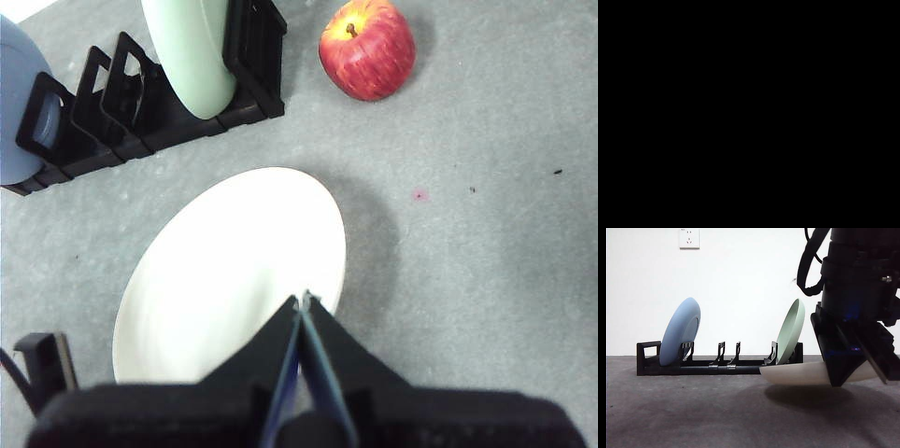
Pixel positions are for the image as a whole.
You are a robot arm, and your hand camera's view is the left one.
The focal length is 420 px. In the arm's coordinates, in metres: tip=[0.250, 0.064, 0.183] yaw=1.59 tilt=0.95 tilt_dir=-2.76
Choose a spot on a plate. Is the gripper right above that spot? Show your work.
Plate: at (235, 271)
Going straight down, the gripper lands at: (423, 378)
Error right in the image: about -0.148 m
Error up in the image: about 0.096 m
Image right, in the arm's axes = (cos(yaw), sin(yaw)) = (cos(1.59), sin(1.59)) = (-0.019, 1.000)
Image up, in the arm's axes = (-sin(yaw), cos(yaw)) = (-1.000, -0.019)
Move = error right * image right + error up * image up = -0.148 * (-0.019, 1.000) + 0.096 * (-1.000, -0.019) = (-0.093, -0.150) m
Goal = tip + move = (0.250, 0.064) + (-0.093, -0.150) = (0.157, -0.086) m
Distance to move = sqrt((-0.093)^2 + (-0.150)^2) = 0.176 m
Lined up (within 0.02 m)? 0.176 >= 0.02, so no
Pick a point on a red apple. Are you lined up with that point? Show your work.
Red apple: at (366, 49)
Going straight down, the gripper lands at: (423, 378)
Error right in the image: about 0.003 m
Error up in the image: about 0.221 m
Image right, in the arm's axes = (cos(yaw), sin(yaw)) = (cos(1.59), sin(1.59)) = (-0.019, 1.000)
Image up, in the arm's axes = (-sin(yaw), cos(yaw)) = (-1.000, -0.019)
Move = error right * image right + error up * image up = 0.003 * (-0.019, 1.000) + 0.221 * (-1.000, -0.019) = (-0.221, -0.001) m
Goal = tip + move = (0.250, 0.064) + (-0.221, -0.001) = (0.029, 0.063) m
Distance to move = sqrt((-0.221)^2 + (-0.001)^2) = 0.221 m
Lined up (within 0.02 m)? 0.221 >= 0.02, so no
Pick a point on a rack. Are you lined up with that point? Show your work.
Rack: at (141, 112)
Going straight down, the gripper lands at: (423, 378)
Error right in the image: about -0.270 m
Error up in the image: about 0.295 m
Image right, in the arm's axes = (cos(yaw), sin(yaw)) = (cos(1.59), sin(1.59)) = (-0.019, 1.000)
Image up, in the arm's axes = (-sin(yaw), cos(yaw)) = (-1.000, -0.019)
Move = error right * image right + error up * image up = -0.270 * (-0.019, 1.000) + 0.295 * (-1.000, -0.019) = (-0.290, -0.276) m
Goal = tip + move = (0.250, 0.064) + (-0.290, -0.276) = (-0.040, -0.212) m
Distance to move = sqrt((-0.290)^2 + (-0.276)^2) = 0.400 m
Lined up (within 0.02 m)? 0.400 >= 0.02, so no
